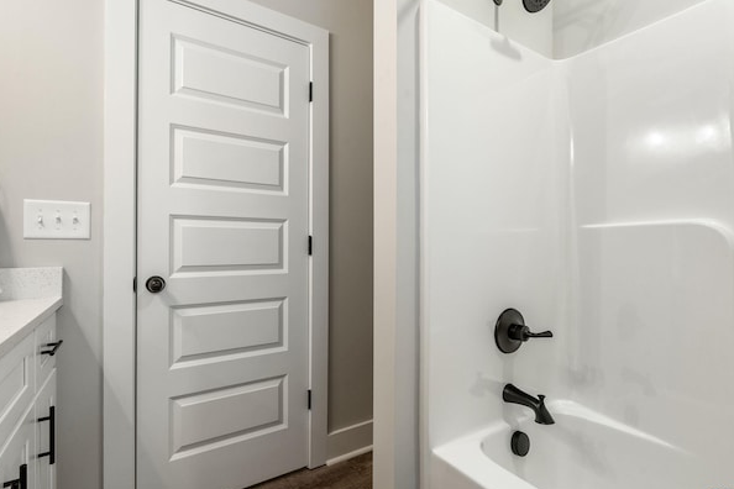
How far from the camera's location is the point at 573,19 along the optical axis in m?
1.45

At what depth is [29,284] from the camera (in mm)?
1224

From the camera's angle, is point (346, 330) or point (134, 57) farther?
point (346, 330)

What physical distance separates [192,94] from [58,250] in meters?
0.80

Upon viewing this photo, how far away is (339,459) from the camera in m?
1.87

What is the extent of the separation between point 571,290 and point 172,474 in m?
1.78

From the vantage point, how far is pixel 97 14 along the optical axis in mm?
1342

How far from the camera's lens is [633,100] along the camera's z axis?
124cm

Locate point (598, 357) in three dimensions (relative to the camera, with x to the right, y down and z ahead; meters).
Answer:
(0.83, 0.41, 1.31)

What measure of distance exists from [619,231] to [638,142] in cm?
30

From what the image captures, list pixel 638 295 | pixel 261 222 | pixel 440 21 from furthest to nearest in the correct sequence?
pixel 261 222 → pixel 638 295 → pixel 440 21

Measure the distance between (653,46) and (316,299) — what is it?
1638 mm

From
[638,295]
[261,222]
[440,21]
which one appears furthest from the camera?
[261,222]

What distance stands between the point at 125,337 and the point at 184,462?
0.60 meters

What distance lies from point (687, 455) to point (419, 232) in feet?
3.33

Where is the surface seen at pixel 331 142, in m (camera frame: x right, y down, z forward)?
(-0.19, -0.54, 1.90)

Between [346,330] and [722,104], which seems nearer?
[722,104]

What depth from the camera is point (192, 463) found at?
1.52 m

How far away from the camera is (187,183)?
152cm

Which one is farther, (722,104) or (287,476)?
(287,476)

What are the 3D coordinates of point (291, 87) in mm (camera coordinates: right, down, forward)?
(-378, -782, 1766)

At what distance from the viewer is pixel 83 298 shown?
1334 mm

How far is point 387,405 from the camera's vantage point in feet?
3.31
